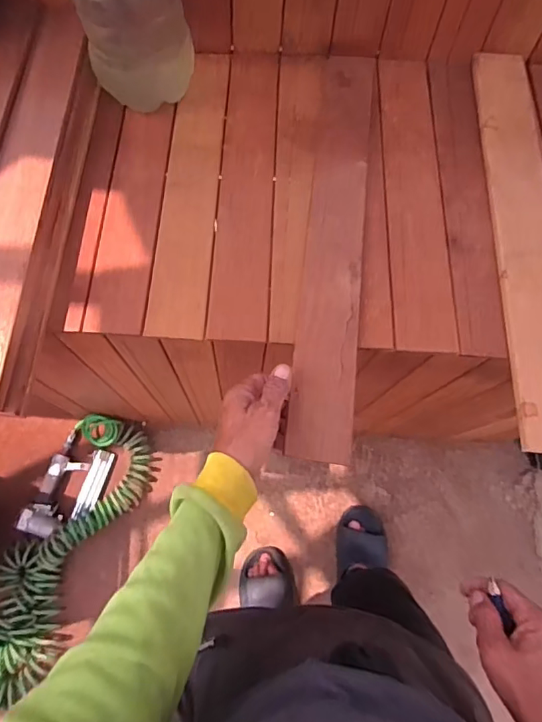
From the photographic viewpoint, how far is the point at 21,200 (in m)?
0.504

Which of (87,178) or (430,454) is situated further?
(430,454)

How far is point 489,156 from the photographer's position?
23.93 inches

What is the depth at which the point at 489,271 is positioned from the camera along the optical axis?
574mm

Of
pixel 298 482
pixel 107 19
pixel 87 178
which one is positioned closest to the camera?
pixel 107 19

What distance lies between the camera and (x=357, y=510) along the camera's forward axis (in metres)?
1.297

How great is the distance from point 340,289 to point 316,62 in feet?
1.135

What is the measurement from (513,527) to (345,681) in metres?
1.077

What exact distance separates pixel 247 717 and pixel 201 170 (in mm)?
526

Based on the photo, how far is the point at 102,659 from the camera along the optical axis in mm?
345

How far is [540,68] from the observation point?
65.6 cm

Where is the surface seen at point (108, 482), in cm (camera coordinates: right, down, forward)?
(-40.8, 29.3, 127.7)

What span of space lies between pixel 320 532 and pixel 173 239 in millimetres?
936

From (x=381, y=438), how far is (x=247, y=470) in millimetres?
986

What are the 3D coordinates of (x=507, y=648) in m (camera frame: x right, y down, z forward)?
(0.184, 0.222, 0.451)

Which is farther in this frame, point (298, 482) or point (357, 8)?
point (298, 482)

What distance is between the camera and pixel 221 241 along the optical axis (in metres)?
0.574

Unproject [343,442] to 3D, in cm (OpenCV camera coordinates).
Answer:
(6.8, 7.4, 50.6)

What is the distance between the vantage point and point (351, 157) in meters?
0.600

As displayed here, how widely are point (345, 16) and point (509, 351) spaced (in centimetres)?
45.9

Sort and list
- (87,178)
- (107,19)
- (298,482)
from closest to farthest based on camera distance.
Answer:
1. (107,19)
2. (87,178)
3. (298,482)

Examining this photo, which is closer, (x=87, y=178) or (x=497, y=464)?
(x=87, y=178)

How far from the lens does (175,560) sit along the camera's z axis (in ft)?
1.266
